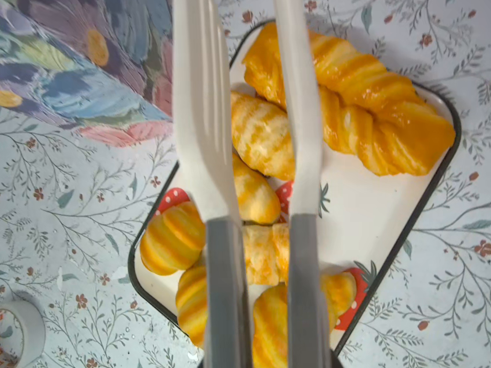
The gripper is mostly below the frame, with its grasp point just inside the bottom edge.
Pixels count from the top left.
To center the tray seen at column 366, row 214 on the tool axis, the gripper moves 10 cm right and 7 cm down.
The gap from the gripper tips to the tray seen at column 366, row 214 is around 25 cm.
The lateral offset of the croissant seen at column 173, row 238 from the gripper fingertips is 11 cm left.
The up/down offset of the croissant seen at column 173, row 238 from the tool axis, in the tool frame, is 9 cm down.
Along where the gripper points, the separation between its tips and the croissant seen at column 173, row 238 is 21 cm.
